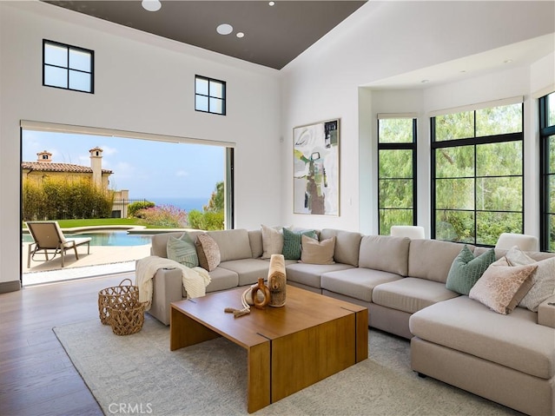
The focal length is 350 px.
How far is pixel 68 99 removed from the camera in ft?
16.3

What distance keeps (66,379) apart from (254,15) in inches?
189

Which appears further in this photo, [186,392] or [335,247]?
[335,247]

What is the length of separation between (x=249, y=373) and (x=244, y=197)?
4.96 m

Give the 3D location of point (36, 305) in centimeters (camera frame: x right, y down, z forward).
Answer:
(-276, 111, 405)

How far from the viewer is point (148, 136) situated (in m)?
5.67

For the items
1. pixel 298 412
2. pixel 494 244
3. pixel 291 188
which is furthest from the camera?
pixel 291 188

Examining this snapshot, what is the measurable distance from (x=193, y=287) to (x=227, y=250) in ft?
3.51

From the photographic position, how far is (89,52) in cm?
515

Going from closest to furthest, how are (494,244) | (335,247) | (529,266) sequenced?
(529,266) < (335,247) < (494,244)

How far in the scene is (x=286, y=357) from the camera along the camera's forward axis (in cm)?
223

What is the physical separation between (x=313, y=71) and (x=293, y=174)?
1.95 m

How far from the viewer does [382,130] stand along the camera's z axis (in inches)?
241

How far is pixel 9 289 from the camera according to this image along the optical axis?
4.59 meters

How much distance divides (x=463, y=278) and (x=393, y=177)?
11.3 feet

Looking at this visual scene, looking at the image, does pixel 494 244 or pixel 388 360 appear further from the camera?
pixel 494 244

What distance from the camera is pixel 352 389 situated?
7.52 ft

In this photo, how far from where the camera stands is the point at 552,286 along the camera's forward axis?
7.88 ft

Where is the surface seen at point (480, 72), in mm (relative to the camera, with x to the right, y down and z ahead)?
(2976, -1984, 5191)

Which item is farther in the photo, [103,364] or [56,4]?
[56,4]

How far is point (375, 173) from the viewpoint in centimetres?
606

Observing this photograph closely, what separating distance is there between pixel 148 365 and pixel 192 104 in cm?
464

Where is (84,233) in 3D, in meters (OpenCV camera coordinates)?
(-3.82, 0.50, 7.02)
